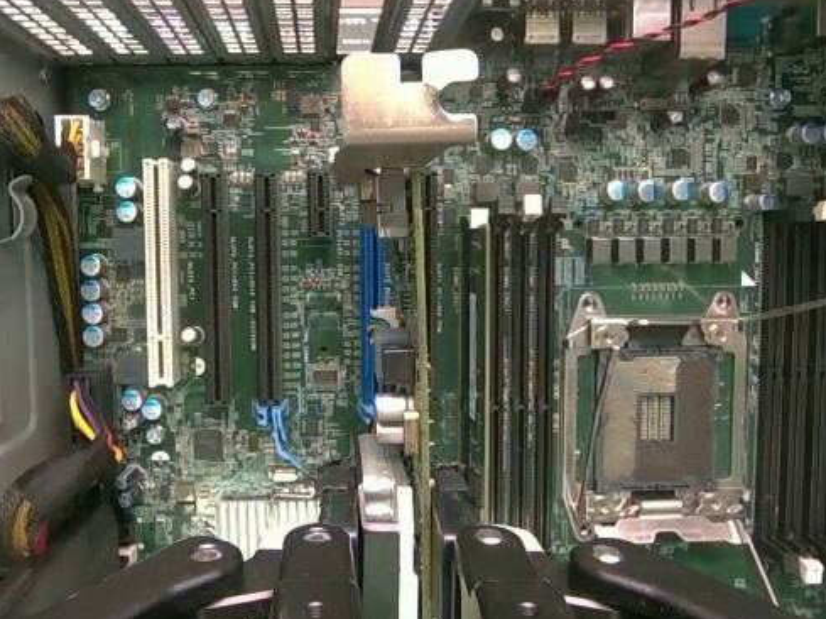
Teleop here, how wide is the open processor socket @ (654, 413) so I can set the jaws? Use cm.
7.7 centimetres
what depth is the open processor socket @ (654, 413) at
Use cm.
27.0 centimetres
